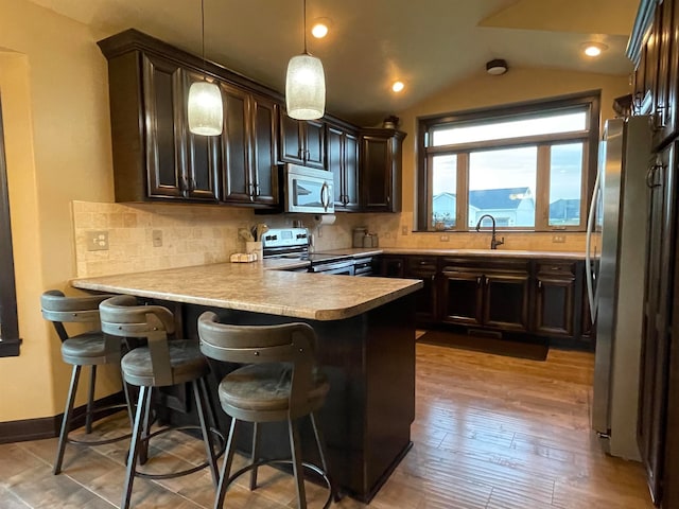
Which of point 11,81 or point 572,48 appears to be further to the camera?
point 572,48

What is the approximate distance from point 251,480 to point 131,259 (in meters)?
1.68

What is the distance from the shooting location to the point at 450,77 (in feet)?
14.4

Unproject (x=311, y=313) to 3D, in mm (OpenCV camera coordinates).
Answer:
(-102, 213, 1427)

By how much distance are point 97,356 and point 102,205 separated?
41.1 inches

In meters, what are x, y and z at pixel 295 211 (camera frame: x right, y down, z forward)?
(-0.40, -0.39, 3.55)

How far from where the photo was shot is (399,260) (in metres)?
4.51

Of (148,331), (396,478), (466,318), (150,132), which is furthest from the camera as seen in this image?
(466,318)

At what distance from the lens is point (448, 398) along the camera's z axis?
2.76 metres

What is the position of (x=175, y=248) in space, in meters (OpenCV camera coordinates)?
(-1.24, -0.04, 3.00)

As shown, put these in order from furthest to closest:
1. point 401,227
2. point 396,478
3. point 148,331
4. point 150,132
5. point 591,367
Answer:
point 401,227, point 591,367, point 150,132, point 396,478, point 148,331

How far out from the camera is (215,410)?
2162 mm

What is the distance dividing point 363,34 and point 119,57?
188 cm

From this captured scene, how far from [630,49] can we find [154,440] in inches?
150

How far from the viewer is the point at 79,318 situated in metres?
1.92

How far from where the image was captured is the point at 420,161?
502cm

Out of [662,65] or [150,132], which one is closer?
[662,65]

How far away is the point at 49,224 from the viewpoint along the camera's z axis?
2.28m

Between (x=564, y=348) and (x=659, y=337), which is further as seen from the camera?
(x=564, y=348)

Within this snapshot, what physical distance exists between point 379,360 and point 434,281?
2.67 metres

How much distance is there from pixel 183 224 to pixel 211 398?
1458 millimetres

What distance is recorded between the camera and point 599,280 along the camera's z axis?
214cm

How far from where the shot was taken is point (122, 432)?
7.70 feet
